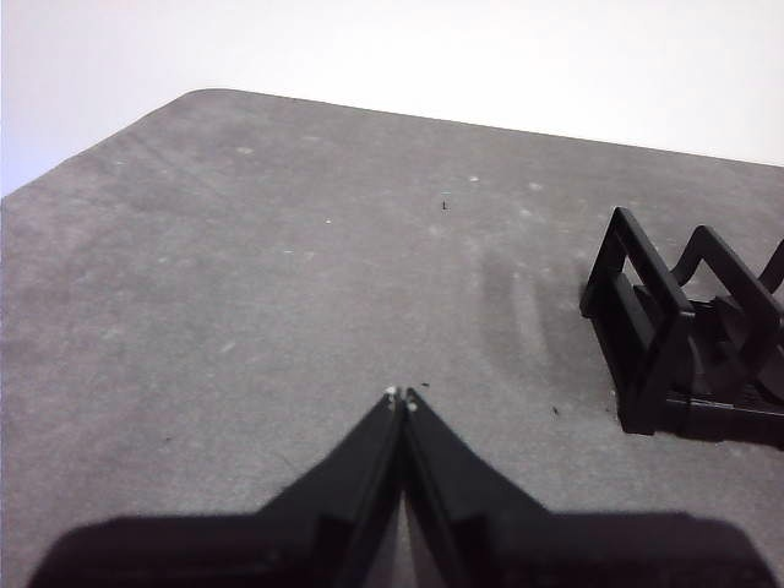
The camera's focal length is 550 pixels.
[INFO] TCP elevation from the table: 11.5 cm.
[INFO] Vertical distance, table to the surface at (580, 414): 0.0 cm.
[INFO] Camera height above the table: 21.1 cm.
